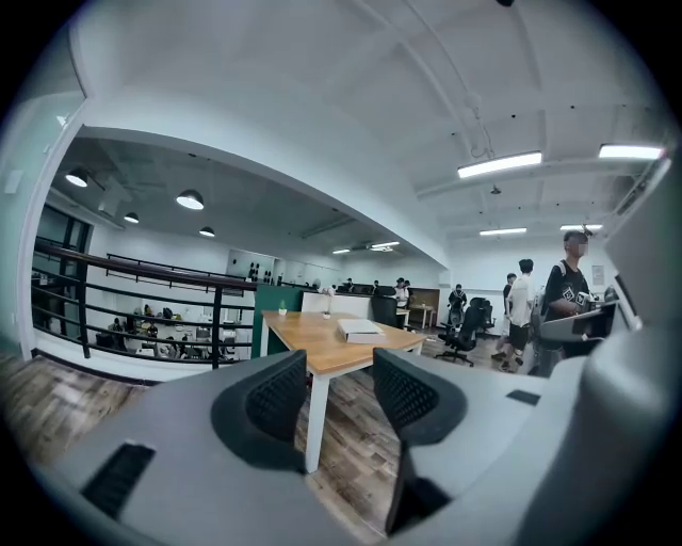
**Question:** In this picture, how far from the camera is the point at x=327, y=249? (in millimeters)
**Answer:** The camera is 7424 millimeters from the point at x=327, y=249.

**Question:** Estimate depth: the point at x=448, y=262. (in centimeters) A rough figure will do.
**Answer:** Close to 494 centimeters.

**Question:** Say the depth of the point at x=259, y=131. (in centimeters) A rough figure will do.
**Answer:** About 129 centimeters from the camera.

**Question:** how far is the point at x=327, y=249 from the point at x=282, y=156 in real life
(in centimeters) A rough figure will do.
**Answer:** Best guess: 595 centimeters.

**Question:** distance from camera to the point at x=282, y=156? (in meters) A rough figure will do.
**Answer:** Approximately 1.48 meters.

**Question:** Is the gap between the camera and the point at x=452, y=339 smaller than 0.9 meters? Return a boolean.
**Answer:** False

